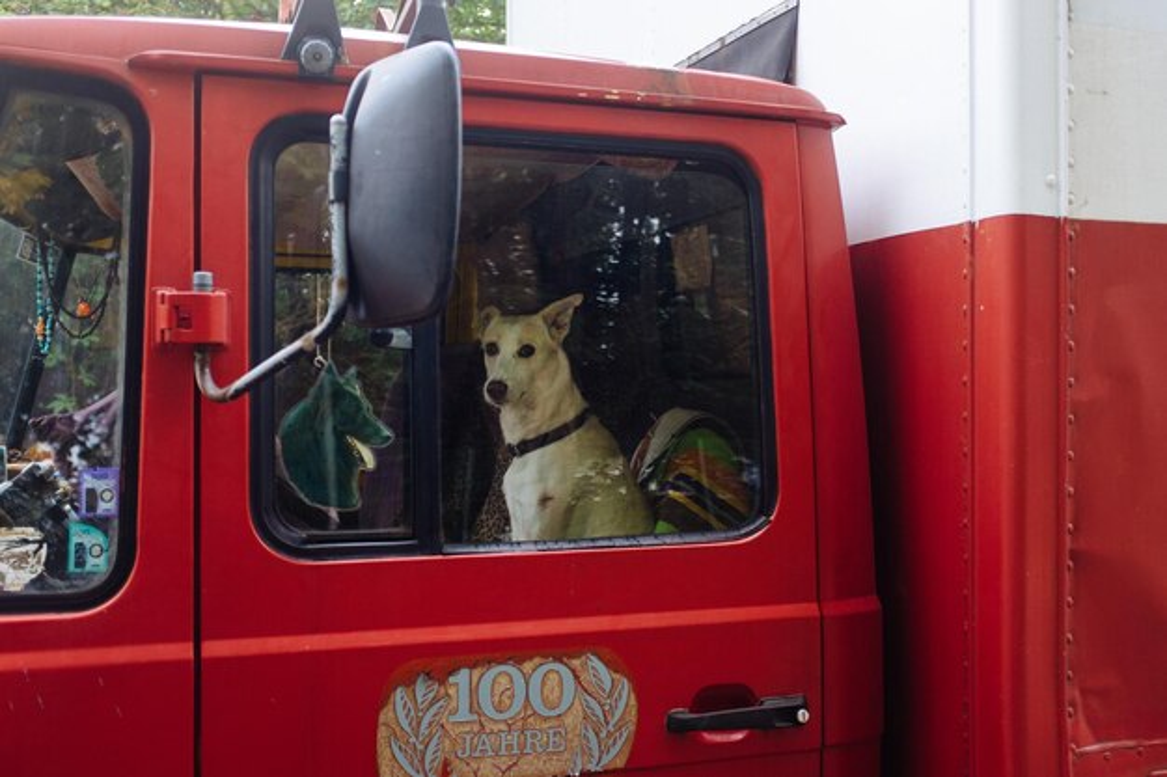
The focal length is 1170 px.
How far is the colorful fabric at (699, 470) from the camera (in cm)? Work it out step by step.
Edges: (690, 408), (690, 533)
Actual size ≈ 25.7 cm
Size in pixels = 533 - 408 = 125 px
Distance from the camera = focal length · actual size / size in pixels = 1170 · 25.7 / 125 = 240.6 cm
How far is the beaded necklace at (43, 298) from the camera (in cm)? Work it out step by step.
Edges: (46, 243), (43, 357)
Actual size ≈ 19.3 cm
Size in pixels = √((46 - 43)² + (357 - 243)²) = 114 px
Distance from the camera = focal length · actual size / size in pixels = 1170 · 19.3 / 114 = 198.1 cm
